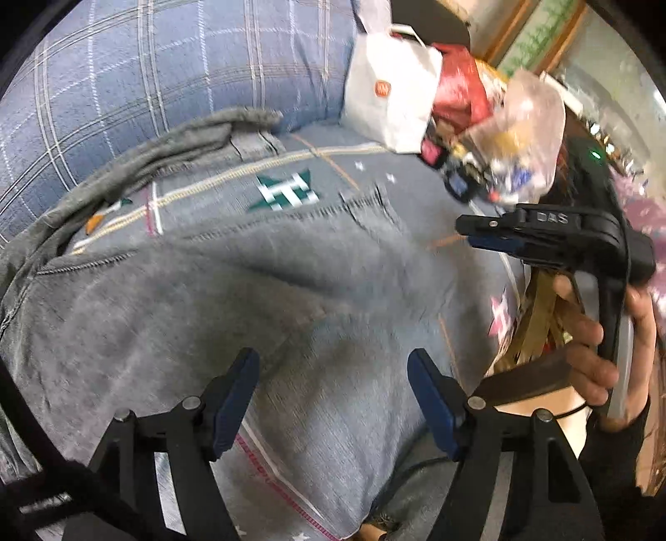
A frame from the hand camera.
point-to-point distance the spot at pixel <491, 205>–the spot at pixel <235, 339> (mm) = 530
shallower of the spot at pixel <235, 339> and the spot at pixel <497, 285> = spot at pixel <235, 339>
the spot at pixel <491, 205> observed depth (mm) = 445
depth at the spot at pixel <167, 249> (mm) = 208
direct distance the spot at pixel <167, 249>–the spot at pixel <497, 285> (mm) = 433
